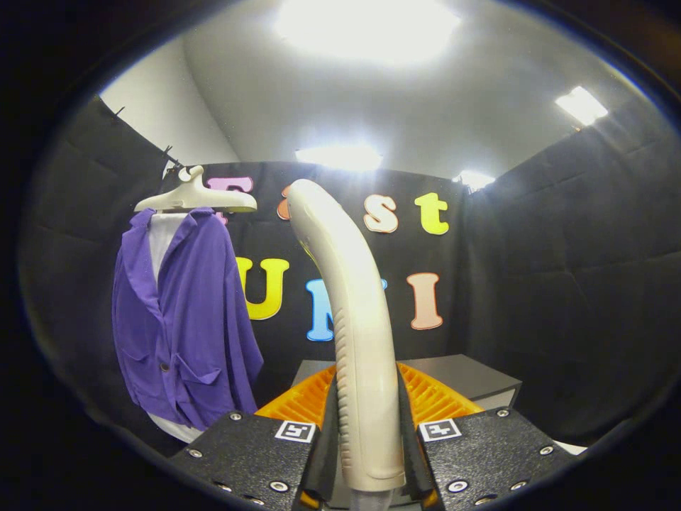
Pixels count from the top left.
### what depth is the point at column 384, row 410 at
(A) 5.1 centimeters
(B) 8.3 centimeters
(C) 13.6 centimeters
(B)

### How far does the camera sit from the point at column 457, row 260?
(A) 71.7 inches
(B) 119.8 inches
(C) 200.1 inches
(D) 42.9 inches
(D)

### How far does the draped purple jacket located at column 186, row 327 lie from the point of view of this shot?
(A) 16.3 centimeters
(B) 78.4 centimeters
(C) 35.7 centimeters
(C)

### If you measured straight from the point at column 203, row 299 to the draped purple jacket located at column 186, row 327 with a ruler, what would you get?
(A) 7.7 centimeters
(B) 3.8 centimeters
(A)

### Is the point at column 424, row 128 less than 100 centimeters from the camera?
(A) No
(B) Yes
(A)

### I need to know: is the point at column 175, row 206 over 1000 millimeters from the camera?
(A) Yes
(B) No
(B)

